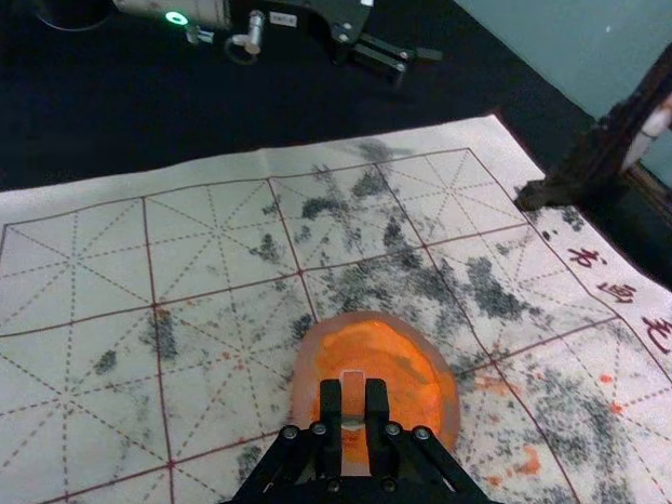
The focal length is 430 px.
Operator: Judging by depth only, is pixel (574,302) nearer to the viewer than pixel (111,77)?
Robot: yes
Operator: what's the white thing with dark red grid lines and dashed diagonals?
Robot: A calligraphy practice sheet
Operator: From where this photo was taken, how far away is the block @ (352,398)? A rough figure will do.
Robot: 150 mm
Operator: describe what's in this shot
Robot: A gripper is over a round patch of orange on a stained, gridded calligraphy sheet, with another robot arm at the top against a dark background.
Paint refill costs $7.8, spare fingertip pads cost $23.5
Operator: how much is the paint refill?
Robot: $7.8
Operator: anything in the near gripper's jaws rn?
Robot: A small orange-brown block-like piece
Operator: What is the distance between the camera and pixel (392,109)? A rough figure will do.
Robot: 437 mm
